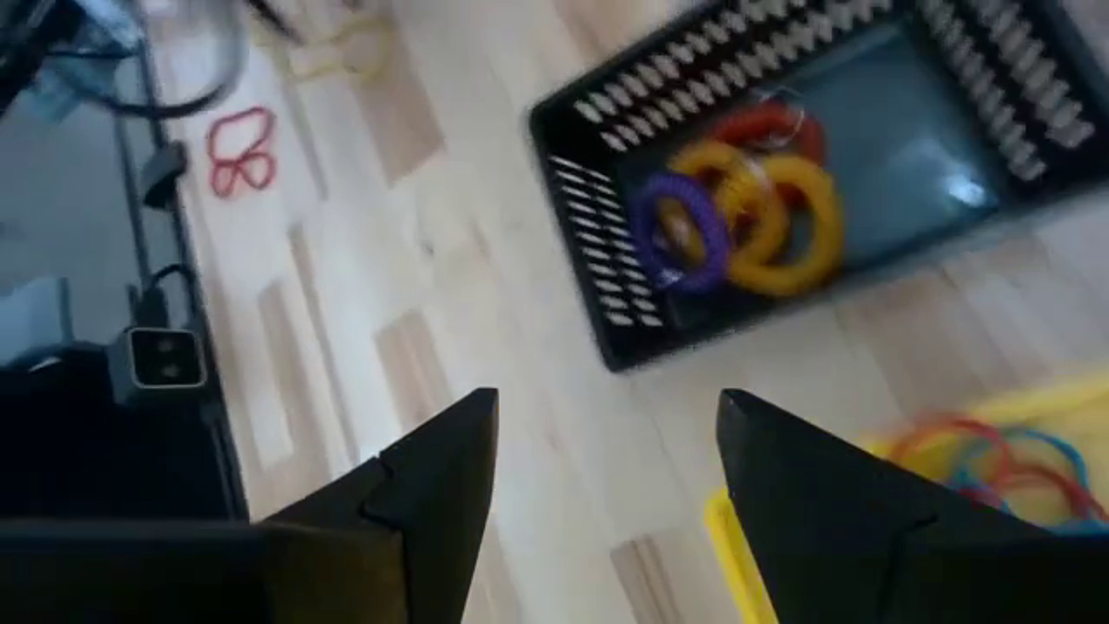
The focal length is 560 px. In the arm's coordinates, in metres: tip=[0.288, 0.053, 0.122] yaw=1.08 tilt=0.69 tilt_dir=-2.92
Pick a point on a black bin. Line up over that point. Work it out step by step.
Black bin: pixel (745, 207)
Going straight down, the gripper lands at: (740, 403)
Error right in the picture ≈ 0.010 m
Error up in the picture ≈ 0.073 m
Picture right, in the arm's axes = (cos(yaw), sin(yaw)) = (cos(1.08), sin(1.08)) = (0.471, 0.882)
Picture up, in the arm's axes = (-sin(yaw), cos(yaw)) = (-0.882, 0.471)
Move = error right × picture right + error up × picture up = 0.010 × (0.471, 0.882) + 0.073 × (-0.882, 0.471) = (-0.060, 0.043) m
New position = tip + move = (0.288, 0.053) + (-0.060, 0.043) = (0.228, 0.096) m
Distance to move = √((-0.060)² + 0.043²) = 0.074 m
Lined up already (within 0.02 m)? 0.074 ≥ 0.02, so no
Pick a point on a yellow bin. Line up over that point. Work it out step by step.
Yellow bin: pixel (971, 468)
Going straight down, the gripper lands at: (740, 403)
Error right in the picture ≈ 0.074 m
Error up in the picture ≈ -0.020 m
Picture right, in the arm's axes = (cos(yaw), sin(yaw)) = (cos(1.08), sin(1.08)) = (0.471, 0.882)
Picture up, in the arm's axes = (-sin(yaw), cos(yaw)) = (-0.882, 0.471)
Move = error right × picture right + error up × picture up = 0.074 × (0.471, 0.882) + (-0.020) × (-0.882, 0.471) = (0.052, 0.056) m
New position = tip + move = (0.288, 0.053) + (0.052, 0.056) = (0.340, 0.109) m
Distance to move = √(0.052² + 0.056²) = 0.076 m
Lined up already (within 0.02 m)? 0.076 ≥ 0.02, so no
